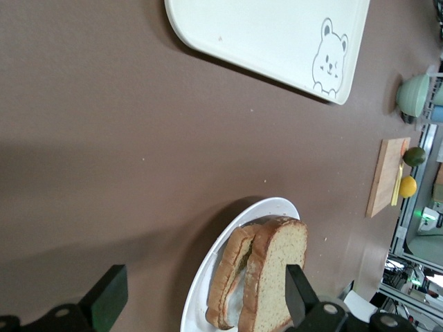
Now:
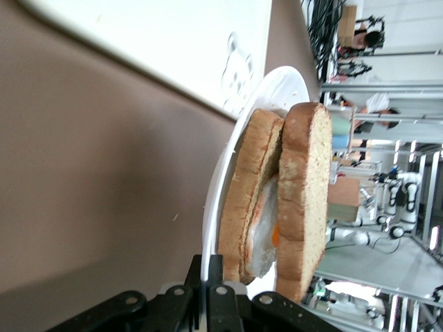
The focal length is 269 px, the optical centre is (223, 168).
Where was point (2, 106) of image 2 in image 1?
[168, 105]
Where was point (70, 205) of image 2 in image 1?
[197, 165]
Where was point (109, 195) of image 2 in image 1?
[219, 160]
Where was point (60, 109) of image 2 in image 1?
[195, 104]
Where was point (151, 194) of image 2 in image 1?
[247, 161]
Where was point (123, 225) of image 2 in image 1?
[227, 182]
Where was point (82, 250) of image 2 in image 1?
[203, 195]
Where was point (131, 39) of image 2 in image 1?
[240, 46]
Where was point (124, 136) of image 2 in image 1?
[232, 119]
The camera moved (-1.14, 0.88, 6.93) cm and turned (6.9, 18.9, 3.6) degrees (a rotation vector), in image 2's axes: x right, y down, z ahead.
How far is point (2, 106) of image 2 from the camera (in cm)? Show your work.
Same point in image 1: (168, 105)
Lens distortion: small
Without the rotation = (168, 105) rotated by (-6.9, -18.9, -3.6) degrees = (64, 139)
Disparity in x = 64 − 2 = 62 px
Pixels from centre = 64 − 223 = -159 px
Depth = (focal length × move right − pixels from centre × move ahead) ÷ disparity = (269 × (-1.14) − (-159) × 6.93) ÷ 62 = (-306.66 − (-1101.87)) ÷ 62 = 795.21 ÷ 62 = 12.8 cm
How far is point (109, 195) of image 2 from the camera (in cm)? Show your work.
Same point in image 1: (219, 160)
Lens distortion: small
Without the rotation = (219, 160) rotated by (-6.9, -18.9, -3.6) degrees = (127, 196)
Disparity in x = 127 − 109 = 18 px
Pixels from centre = 127 − 223 = -96 px
Depth = (focal length × move right − pixels from centre × move ahead) ÷ disparity = (269 × (-1.14) − (-96) × 6.93) ÷ 18 = (-306.66 − (-665.28)) ÷ 18 = 358.62 ÷ 18 = 19.9 cm
